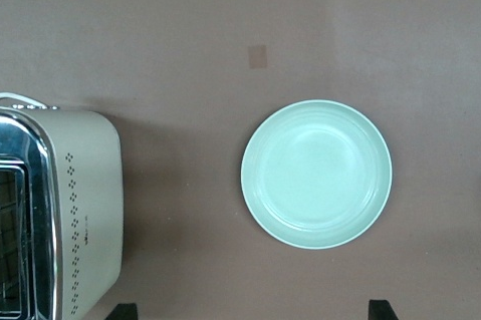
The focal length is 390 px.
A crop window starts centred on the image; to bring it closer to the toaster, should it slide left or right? Left.
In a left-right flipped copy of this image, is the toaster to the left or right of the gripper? Right.
